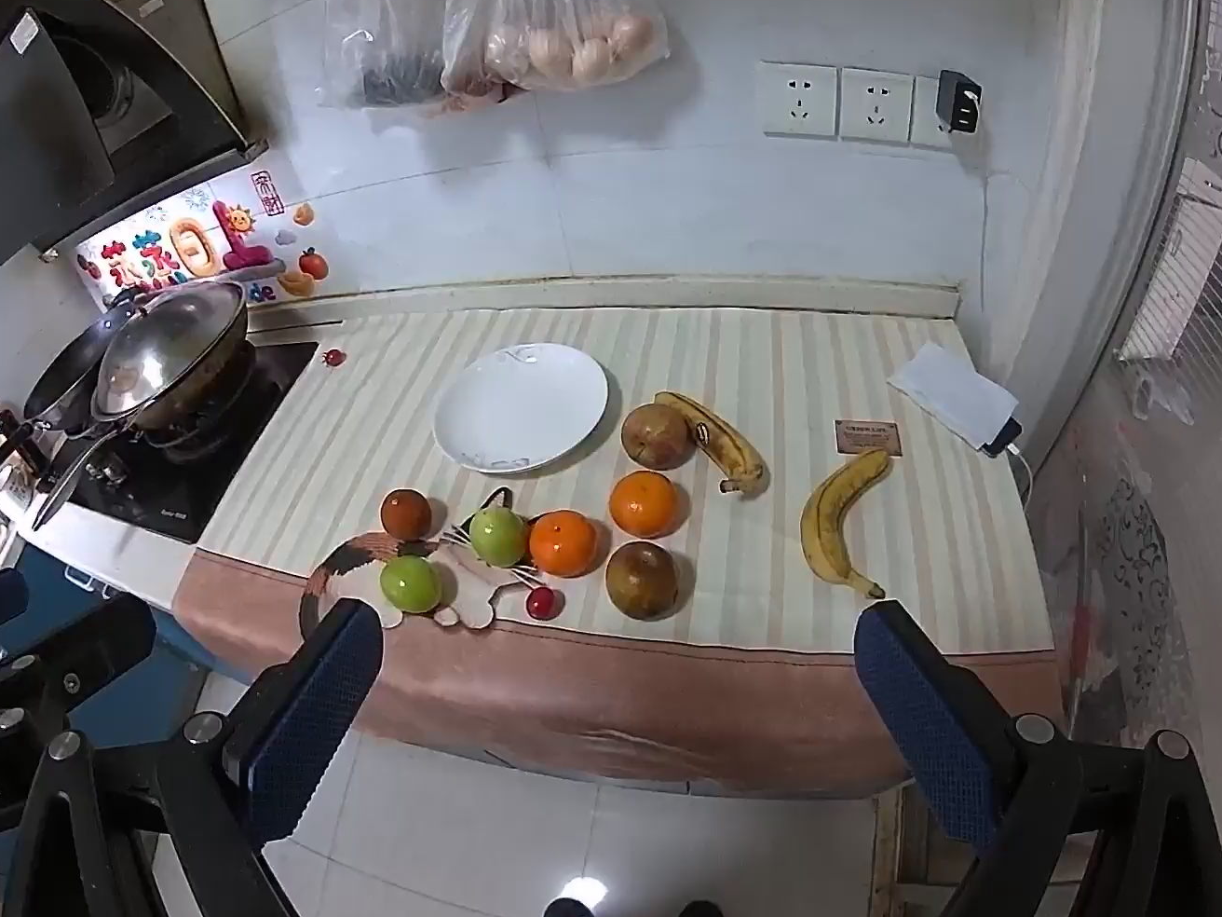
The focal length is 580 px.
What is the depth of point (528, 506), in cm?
59.1
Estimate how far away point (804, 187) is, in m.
0.63
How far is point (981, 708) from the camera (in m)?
0.07
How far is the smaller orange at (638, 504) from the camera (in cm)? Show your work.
Actual size ≈ 6.4 cm
Edges: (608, 504), (677, 504)
Size in pixels = 677 - 608 = 69 px
Depth = focal length * actual size / size in pixels = 580 * 6.4 / 69 = 53.8 cm
